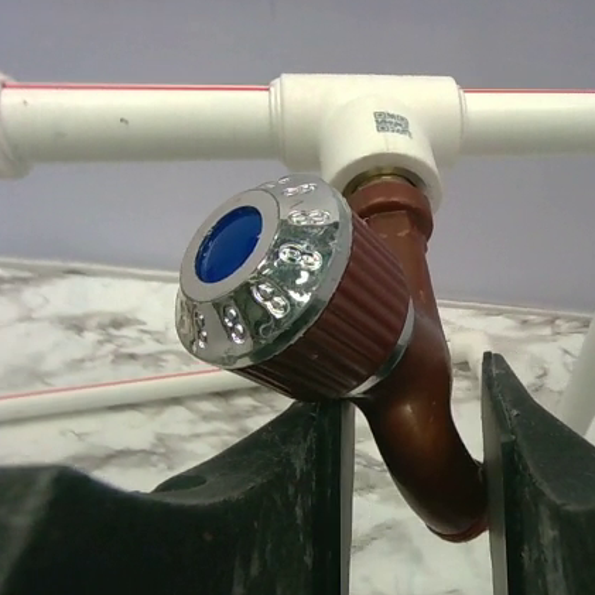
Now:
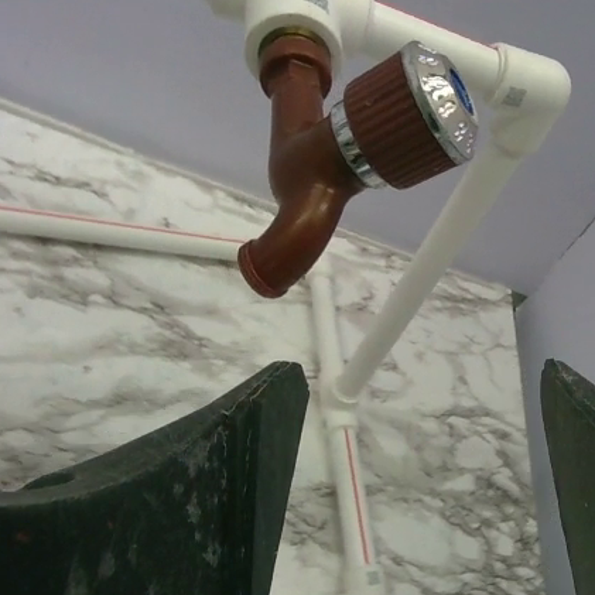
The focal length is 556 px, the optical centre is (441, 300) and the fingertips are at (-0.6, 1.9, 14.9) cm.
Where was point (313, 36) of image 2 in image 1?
[397, 170]
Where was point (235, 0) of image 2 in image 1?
[307, 156]
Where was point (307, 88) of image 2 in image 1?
[401, 240]
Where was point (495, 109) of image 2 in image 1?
out of view
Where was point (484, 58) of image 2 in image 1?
out of view
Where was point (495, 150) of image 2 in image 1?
out of view
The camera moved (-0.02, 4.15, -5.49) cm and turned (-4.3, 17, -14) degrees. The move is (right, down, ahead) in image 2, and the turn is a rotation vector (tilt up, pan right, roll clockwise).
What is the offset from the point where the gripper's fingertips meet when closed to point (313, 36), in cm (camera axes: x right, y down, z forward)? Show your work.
In image 1: (397, 170)
Lens distortion: too large to triangulate
Depth by eye ≈ 21.0 cm
Right of the camera = (x - centre x) · depth / focal length = (313 - 441) · 21.0 / 556 = -4.8 cm
Down from the camera = (y - centre y) · depth / focal length = (36 - 300) · 21.0 / 556 = -10.0 cm
Offset = (right, down, depth) - fingertips = (-4.8, -10.0, 21.0) - (-0.6, 1.9, 14.9) = (-4.2, -11.9, 6.1) cm
Is that point where the fingertips would close? no
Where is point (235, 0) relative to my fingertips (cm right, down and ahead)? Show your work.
In image 1: (307, 156)
Lens distortion: small
Corrected for the turn = (307, 156) rotated by (4.3, -17, 14) degrees = (161, 36)
Shift in x = 161 - 235 = -74 px
Pixels from centre = 161 - 441 = -280 px
Depth = (focal length · move right - pixels from centre · move ahead) / shift = (556 · (-0.02) - (-280) · (-5.49)) / (-74) = (-11.12 - 1537.2) / (-74) = -1548.32 / (-74) = 20.9 cm
Right of the camera = (x - centre x) · depth / focal length = (235 - 441) · 20.9 / 556 = -7.7 cm
Down from the camera = (y - centre y) · depth / focal length = (0 - 300) · 20.9 / 556 = -11.3 cm
Offset = (right, down, depth) - fingertips = (-7.7, -11.3, 20.9) - (-0.6, 1.9, 14.9) = (-7.1, -13.2, 6.0) cm
Is that point where the fingertips would close? no
